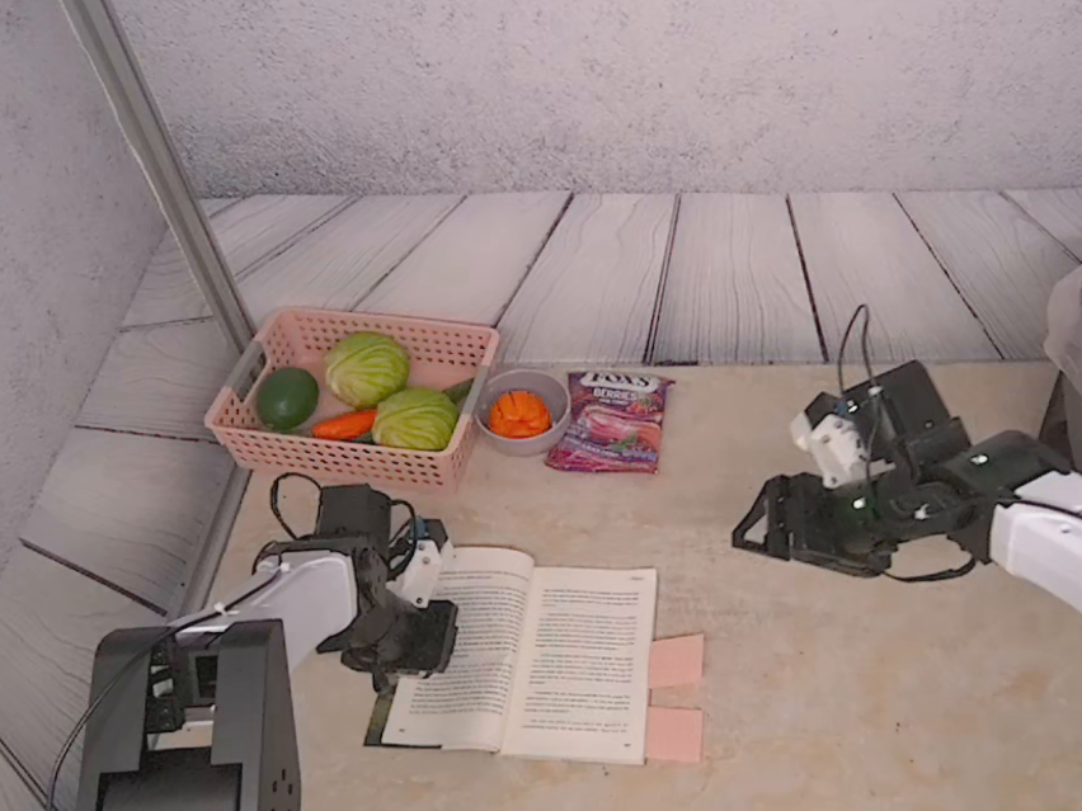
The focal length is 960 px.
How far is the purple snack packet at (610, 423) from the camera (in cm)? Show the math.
Real size ≈ 11.7 cm
Edges: (561, 419), (660, 427)
Size in pixels = √((660 - 561)² + (427 - 419)²) = 99 px
Distance from the camera = focal length · real size / size in pixels = 960 · 11.7 / 99 = 113.5 cm
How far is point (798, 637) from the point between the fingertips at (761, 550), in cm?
18.9
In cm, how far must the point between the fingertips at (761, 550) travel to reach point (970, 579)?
20.1
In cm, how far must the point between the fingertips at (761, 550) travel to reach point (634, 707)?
21.2
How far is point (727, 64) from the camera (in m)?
0.965
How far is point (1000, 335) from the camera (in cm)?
124.0
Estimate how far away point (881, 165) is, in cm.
105.5
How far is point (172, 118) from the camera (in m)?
1.008
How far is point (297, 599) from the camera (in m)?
0.607
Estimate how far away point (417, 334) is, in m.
1.193
